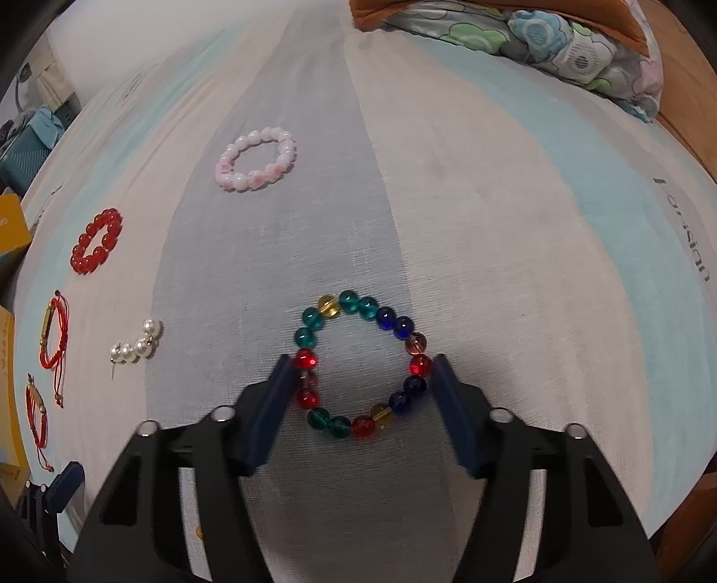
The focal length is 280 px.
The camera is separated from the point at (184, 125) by 24.0 cm.
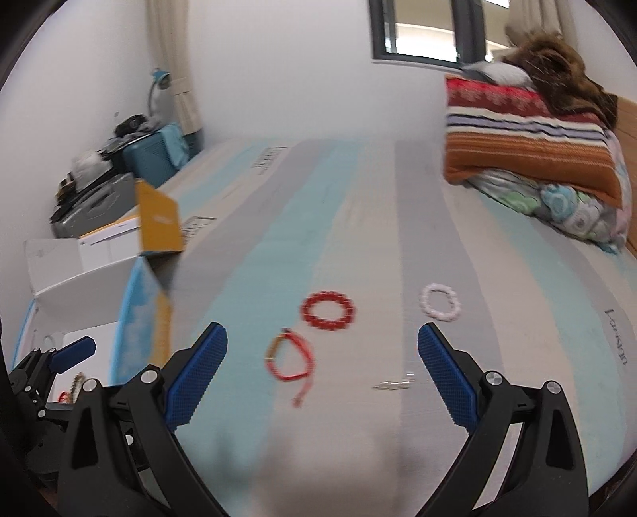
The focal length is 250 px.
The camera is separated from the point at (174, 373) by 6.7 cm.
